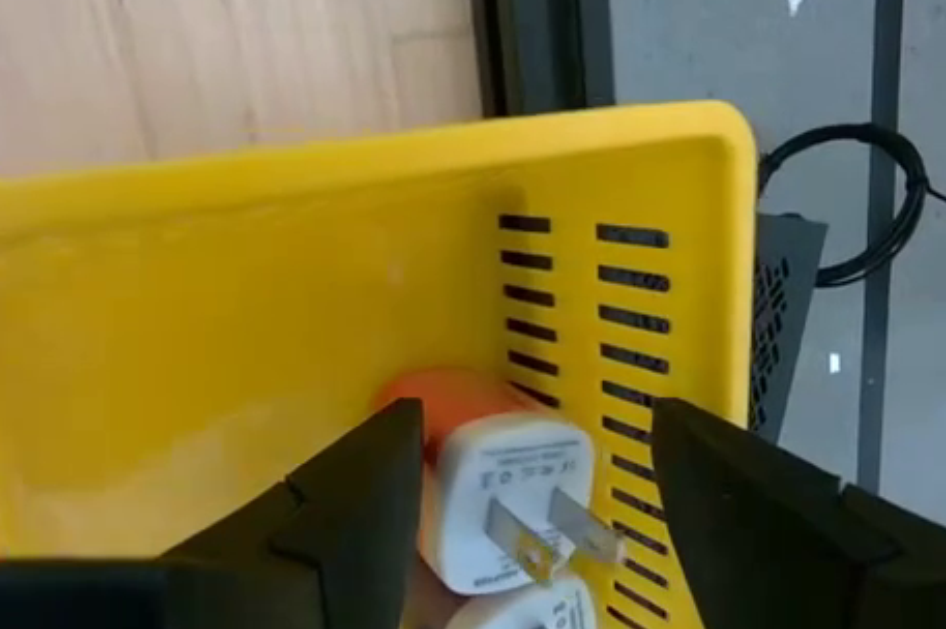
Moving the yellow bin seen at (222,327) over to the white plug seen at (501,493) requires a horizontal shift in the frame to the right.
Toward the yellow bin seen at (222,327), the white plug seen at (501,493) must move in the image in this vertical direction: up.
